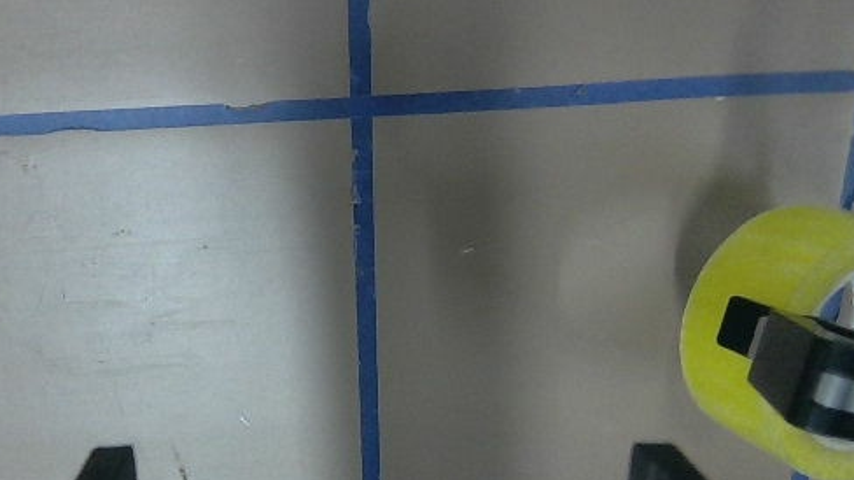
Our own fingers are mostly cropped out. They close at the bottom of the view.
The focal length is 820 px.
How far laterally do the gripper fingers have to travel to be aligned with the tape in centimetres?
Close to 18 cm to the right.
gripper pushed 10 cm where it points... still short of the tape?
yes
